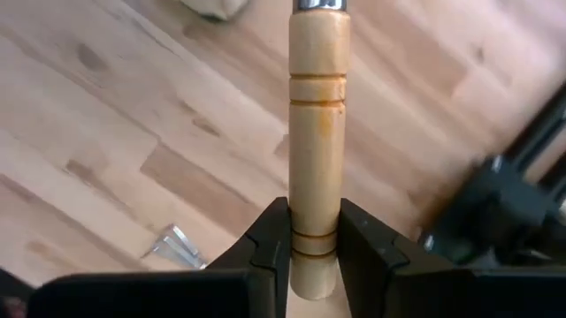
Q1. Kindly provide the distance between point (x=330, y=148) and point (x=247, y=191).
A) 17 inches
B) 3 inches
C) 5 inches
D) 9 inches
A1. D

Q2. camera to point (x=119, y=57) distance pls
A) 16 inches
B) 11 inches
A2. B

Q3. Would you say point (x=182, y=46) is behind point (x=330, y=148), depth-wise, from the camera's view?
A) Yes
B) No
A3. A

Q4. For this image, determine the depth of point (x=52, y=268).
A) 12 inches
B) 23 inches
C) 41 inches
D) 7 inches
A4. A

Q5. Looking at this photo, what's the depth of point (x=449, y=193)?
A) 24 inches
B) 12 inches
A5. B

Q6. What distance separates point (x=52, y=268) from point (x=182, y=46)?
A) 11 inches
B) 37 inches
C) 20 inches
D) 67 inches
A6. A

